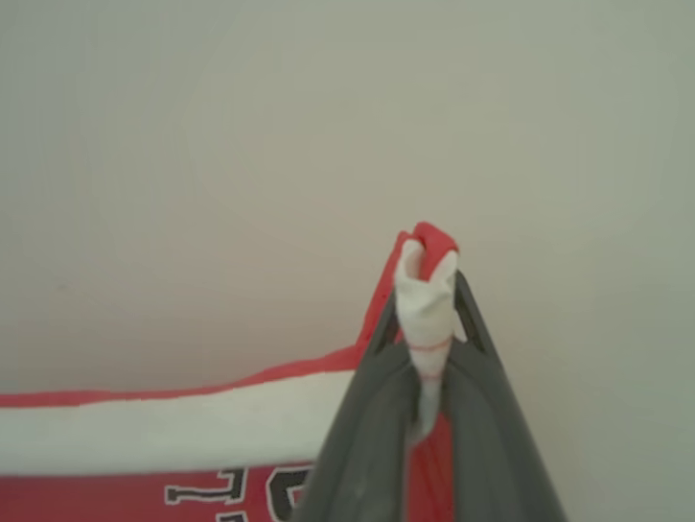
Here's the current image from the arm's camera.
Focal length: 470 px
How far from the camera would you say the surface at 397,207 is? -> From the viewpoint of this photo, the surface at 397,207 is 195 millimeters away.
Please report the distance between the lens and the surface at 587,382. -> The surface at 587,382 has a depth from the camera of 197 millimeters.
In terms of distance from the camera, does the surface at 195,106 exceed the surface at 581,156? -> yes
